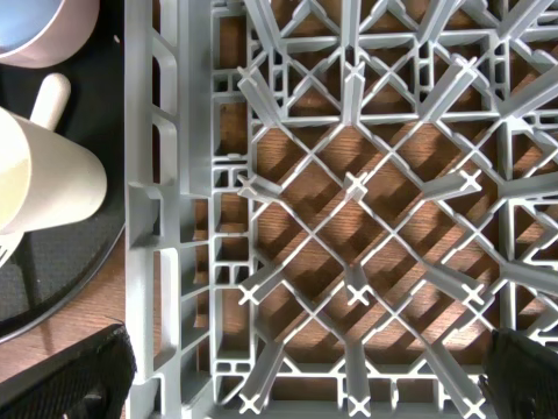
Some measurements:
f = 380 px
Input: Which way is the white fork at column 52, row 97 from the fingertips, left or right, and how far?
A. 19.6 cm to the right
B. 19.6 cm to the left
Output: B
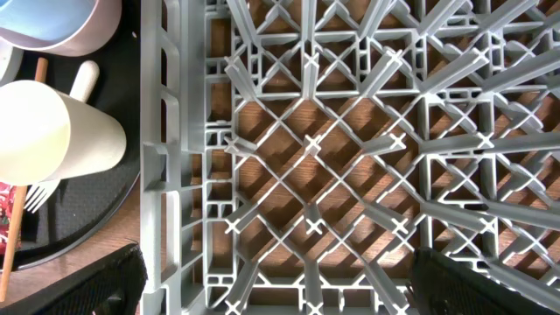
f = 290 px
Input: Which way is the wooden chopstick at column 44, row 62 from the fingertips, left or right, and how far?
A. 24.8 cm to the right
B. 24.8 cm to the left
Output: B
